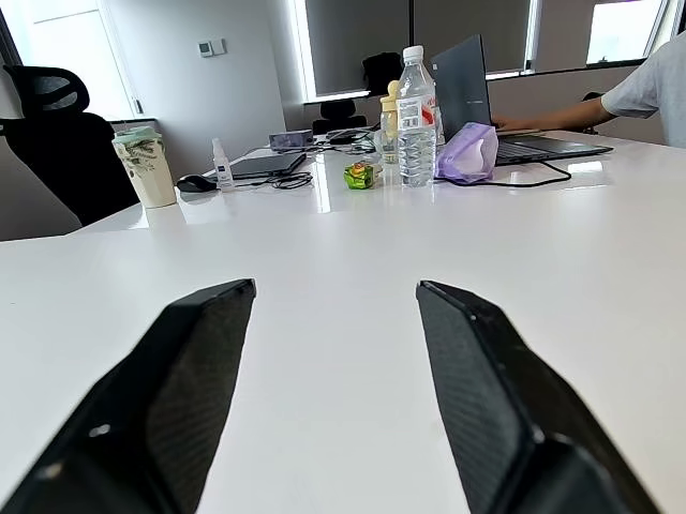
Query: Is point (468, 130) or is point (582, 194) the farther one from the camera?
Result: point (468, 130)
Query: Point (71, 304) is how far from point (378, 470)?
Result: 37.4 cm
Query: Q: distance between point (468, 130) and point (582, 194)?
Result: 24.2 cm
Query: Find which of point (519, 347) and point (266, 465) lies farther from the camera.
Result: point (266, 465)
